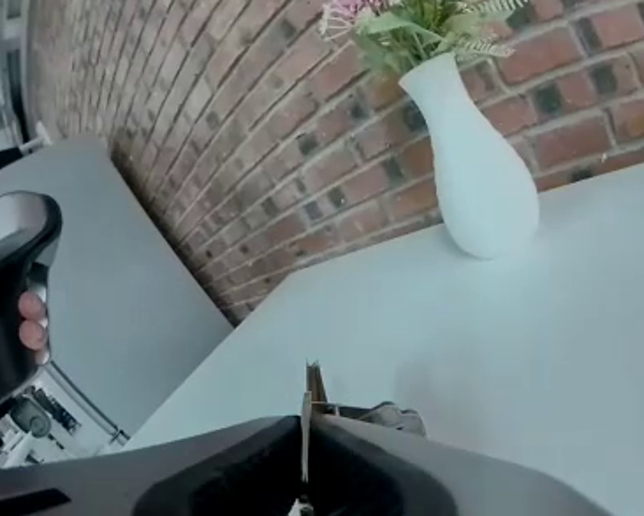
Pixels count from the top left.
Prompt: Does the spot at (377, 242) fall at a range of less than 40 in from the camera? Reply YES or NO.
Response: YES

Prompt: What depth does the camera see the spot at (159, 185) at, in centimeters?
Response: 79.7 cm

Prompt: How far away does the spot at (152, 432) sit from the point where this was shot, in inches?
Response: 13.1 in

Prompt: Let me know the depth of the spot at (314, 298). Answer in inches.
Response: 18.3 in

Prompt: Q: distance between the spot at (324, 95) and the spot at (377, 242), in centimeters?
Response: 28.6 cm

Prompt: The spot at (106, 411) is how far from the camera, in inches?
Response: 21.2 in

